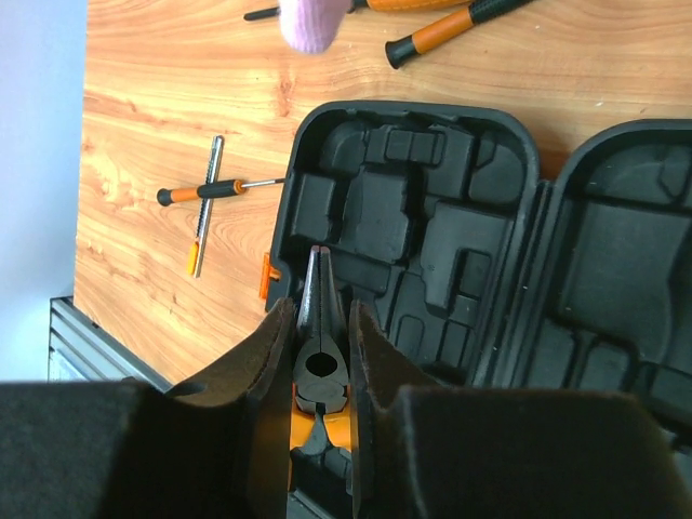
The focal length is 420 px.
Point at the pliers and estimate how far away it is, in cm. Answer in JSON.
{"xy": [320, 316], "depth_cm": 11.2}
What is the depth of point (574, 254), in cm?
18.4
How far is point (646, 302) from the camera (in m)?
0.170
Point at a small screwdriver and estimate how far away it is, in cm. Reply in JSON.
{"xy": [224, 188], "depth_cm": 32.9}
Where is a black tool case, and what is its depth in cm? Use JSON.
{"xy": [508, 278], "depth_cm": 19.1}
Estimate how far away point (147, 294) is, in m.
0.432
